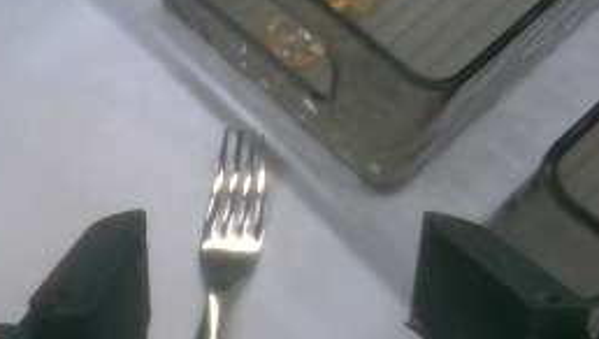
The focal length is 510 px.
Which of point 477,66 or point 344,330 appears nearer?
point 477,66

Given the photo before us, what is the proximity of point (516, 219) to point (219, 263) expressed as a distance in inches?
4.07

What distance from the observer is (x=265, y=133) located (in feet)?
0.721

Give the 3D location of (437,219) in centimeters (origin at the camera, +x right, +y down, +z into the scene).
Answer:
(2.5, 0.9, 9.7)

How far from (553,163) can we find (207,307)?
0.404 feet

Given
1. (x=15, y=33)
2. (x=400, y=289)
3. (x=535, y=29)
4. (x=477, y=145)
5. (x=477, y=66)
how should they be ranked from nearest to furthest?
(x=477, y=66)
(x=535, y=29)
(x=400, y=289)
(x=477, y=145)
(x=15, y=33)

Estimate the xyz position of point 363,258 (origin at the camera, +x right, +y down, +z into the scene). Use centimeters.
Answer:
(2.4, 3.5, 19.7)

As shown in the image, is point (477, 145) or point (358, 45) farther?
point (477, 145)

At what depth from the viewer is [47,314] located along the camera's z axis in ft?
0.205

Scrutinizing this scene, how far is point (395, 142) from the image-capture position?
17.2 centimetres

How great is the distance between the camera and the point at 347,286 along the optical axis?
0.192 m

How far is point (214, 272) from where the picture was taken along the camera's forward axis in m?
0.189

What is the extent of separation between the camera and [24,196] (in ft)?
0.670

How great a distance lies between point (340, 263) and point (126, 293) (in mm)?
125

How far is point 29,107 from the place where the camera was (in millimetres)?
223

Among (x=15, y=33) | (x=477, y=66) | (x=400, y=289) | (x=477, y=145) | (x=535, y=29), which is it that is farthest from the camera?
(x=15, y=33)

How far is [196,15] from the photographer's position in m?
0.224

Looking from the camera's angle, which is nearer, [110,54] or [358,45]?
[358,45]

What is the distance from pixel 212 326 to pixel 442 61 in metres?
0.151

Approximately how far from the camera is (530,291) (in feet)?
0.239

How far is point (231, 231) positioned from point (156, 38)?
10.5 centimetres

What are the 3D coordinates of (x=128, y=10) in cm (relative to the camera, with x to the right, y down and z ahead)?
(-8.5, -7.9, 24.8)

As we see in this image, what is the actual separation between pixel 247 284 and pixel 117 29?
0.466 feet
